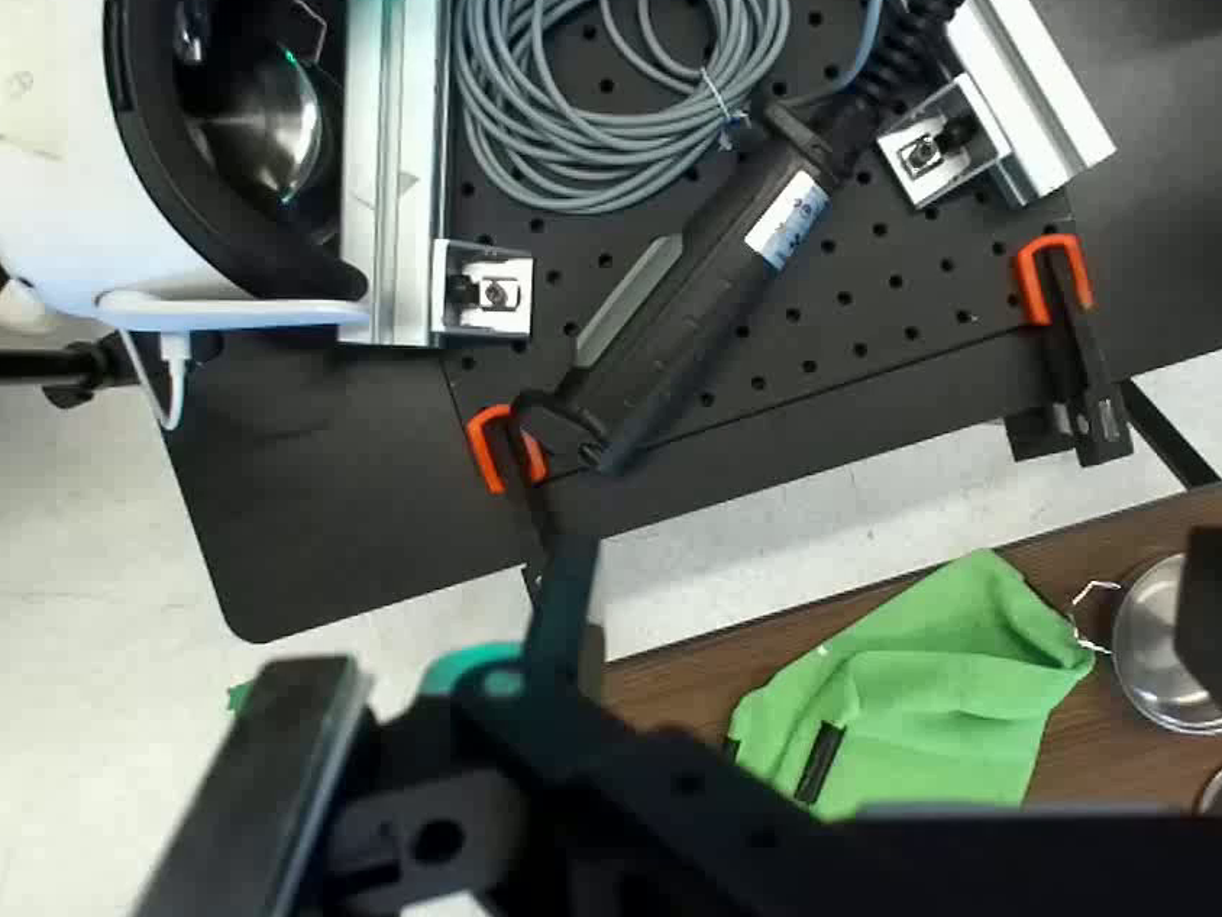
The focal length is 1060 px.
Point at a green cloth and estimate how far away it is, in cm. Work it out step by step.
Pixel: (938, 680)
Edges: (822, 785), (1070, 627)
Span in the image = √((1070 − 822)² + (785 − 627)²) = 294 px
True span ≈ 16.6 cm
Distance = focal length × true span ÷ span in the image = 1060 × 16.6 ÷ 294 = 59.9 cm
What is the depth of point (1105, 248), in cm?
55.4
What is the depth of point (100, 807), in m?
1.413
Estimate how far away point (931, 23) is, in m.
0.479
